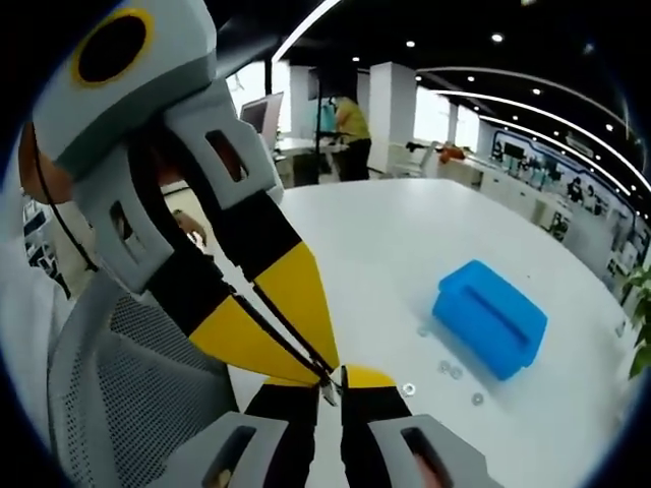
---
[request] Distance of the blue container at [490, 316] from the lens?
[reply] approximately 25.9 cm
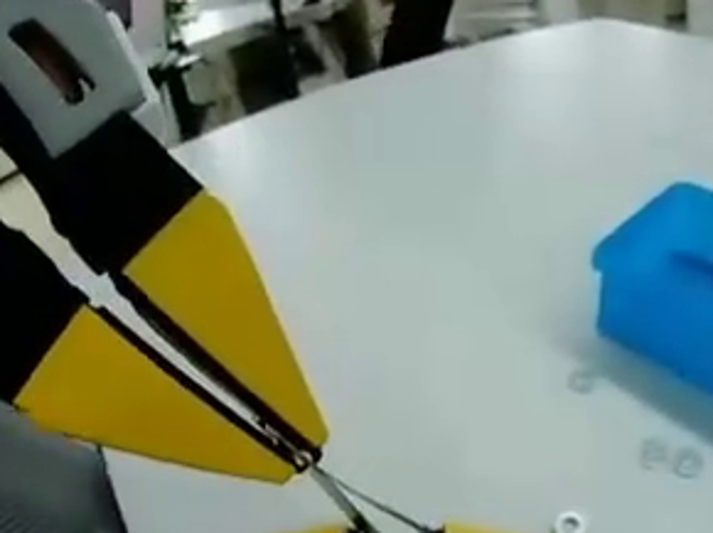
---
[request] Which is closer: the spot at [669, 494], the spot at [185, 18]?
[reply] the spot at [669, 494]
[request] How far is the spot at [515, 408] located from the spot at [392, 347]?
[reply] approximately 8.3 cm
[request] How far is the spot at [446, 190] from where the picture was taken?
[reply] approximately 44.1 cm
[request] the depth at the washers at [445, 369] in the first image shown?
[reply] approximately 20.4 cm
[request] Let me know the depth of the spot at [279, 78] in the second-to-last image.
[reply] approximately 320.7 cm
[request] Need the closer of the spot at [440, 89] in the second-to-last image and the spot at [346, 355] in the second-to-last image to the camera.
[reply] the spot at [346, 355] in the second-to-last image
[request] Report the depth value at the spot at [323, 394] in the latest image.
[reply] approximately 28.0 cm
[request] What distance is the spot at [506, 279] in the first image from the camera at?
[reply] approximately 33.5 cm
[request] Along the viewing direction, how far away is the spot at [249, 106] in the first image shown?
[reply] approximately 70.9 cm
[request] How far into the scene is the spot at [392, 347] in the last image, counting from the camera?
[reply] approximately 30.0 cm
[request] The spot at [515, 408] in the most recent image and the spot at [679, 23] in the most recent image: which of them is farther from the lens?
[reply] the spot at [679, 23] in the most recent image
